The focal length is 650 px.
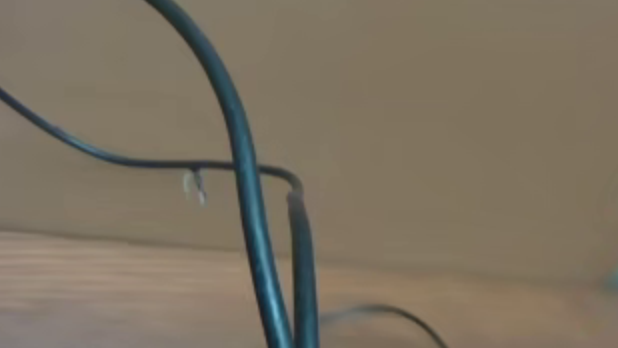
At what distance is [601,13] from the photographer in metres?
0.493

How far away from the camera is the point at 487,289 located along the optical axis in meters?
0.667

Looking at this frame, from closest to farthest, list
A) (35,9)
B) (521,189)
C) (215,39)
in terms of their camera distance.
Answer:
(35,9) < (215,39) < (521,189)

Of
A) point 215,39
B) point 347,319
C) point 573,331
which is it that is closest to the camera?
point 215,39

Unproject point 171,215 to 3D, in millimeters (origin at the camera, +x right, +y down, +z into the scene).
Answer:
(-118, 35, 560)

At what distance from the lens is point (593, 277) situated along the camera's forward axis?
0.737 meters

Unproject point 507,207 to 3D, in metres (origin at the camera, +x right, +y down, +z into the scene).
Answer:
(0.196, 0.033, 0.639)

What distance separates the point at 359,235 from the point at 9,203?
1.017 ft

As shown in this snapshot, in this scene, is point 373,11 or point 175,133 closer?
point 373,11

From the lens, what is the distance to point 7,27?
1.359 feet

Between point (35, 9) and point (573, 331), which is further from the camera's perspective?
point (573, 331)

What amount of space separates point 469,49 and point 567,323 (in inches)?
13.23

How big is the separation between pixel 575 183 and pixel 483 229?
0.099 m

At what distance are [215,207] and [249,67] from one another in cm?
14.6

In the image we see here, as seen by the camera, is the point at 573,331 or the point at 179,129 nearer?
the point at 179,129

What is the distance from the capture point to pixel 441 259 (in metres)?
0.671

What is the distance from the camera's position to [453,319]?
622mm

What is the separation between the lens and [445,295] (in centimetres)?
64.1

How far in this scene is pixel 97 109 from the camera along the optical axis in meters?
0.472

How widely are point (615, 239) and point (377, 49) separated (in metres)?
0.406

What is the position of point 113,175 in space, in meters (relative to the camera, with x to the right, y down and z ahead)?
(-0.155, 0.001, 0.517)

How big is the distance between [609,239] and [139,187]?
0.507 meters

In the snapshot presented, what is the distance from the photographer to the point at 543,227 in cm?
67.2
